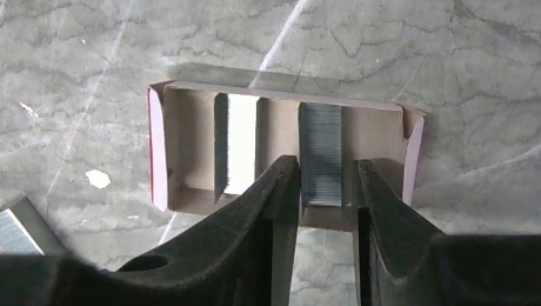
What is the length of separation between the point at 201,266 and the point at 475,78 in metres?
0.097

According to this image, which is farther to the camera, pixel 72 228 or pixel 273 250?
pixel 72 228

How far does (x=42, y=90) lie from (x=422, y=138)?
0.118 m

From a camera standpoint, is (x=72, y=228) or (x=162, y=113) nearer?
(x=162, y=113)

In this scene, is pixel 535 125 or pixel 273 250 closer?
pixel 273 250

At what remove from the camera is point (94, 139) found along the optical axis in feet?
0.562

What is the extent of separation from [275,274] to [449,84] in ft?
0.236

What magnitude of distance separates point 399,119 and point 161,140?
7.0 cm

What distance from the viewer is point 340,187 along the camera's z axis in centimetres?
15.4

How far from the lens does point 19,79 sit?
0.550ft

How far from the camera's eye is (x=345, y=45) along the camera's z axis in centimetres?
14.1

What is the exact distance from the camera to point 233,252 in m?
0.082

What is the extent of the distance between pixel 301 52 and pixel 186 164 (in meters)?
0.050

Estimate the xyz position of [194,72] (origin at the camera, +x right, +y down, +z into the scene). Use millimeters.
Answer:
(-22, -24, 154)

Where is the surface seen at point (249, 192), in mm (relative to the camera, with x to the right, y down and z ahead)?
(-4, 9, 117)

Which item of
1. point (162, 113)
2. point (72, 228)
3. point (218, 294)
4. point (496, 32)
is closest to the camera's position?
point (218, 294)

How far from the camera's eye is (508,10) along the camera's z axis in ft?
0.418

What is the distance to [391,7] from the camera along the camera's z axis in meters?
0.134

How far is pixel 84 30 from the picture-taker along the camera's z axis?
156mm

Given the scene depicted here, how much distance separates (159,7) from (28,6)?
0.130ft

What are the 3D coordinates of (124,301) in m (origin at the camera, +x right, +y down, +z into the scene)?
(-0.012, 0.013, 0.047)

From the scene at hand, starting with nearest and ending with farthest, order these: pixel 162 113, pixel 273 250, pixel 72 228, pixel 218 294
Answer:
pixel 218 294 < pixel 273 250 < pixel 162 113 < pixel 72 228

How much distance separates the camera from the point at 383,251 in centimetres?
7.8
